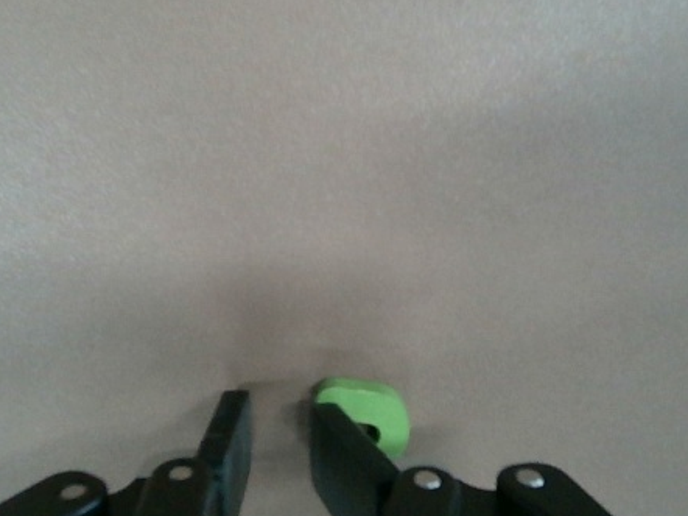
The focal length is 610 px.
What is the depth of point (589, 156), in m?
0.15
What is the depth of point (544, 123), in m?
0.15
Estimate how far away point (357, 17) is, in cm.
15.1
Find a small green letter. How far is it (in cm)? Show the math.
Position in the image: (368, 412)
Edges: (332, 379), (408, 436)
Apparent size = sqrt((408 - 332)^2 + (436 - 379)^2) = 95 px
Physical size: about 2.4 cm
Distance from the camera = focal length * physical size / apparent size = 610 * 2.4 / 95 = 15.4 cm
